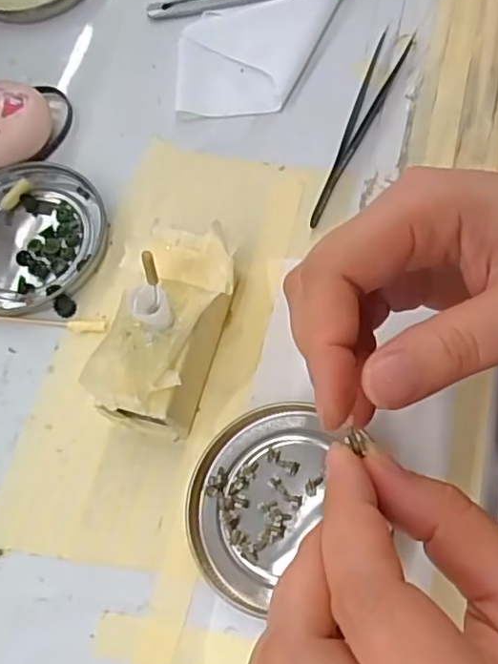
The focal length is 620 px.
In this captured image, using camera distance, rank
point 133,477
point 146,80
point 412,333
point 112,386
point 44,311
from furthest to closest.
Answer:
point 146,80 → point 44,311 → point 133,477 → point 112,386 → point 412,333

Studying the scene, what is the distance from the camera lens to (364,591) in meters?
0.132

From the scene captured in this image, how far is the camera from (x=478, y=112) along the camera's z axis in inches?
11.55

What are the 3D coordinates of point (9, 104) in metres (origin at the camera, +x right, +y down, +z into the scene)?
(-0.114, -0.112, 0.321)

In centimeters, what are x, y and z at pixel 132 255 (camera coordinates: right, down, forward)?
(-4.7, -3.3, 26.9)

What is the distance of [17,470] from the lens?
0.281m

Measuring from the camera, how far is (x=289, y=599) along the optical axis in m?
0.146

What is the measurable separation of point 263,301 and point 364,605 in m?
0.170

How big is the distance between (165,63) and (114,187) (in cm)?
7.9

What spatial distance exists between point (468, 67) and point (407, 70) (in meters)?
0.032

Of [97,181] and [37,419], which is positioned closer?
[37,419]

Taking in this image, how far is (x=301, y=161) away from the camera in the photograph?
30.7cm

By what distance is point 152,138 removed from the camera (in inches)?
12.95

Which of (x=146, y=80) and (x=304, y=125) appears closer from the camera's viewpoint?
(x=304, y=125)

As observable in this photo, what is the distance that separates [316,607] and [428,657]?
29 mm

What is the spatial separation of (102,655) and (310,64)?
0.946ft

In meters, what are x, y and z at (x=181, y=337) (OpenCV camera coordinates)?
(-0.025, 0.001, 0.250)

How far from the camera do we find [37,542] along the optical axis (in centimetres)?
26.8

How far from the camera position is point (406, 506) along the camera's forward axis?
0.518 feet

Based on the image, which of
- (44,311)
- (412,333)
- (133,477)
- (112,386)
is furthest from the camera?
(44,311)

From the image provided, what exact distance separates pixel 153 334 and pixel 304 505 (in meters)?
0.091

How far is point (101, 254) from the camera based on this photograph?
30.8 centimetres
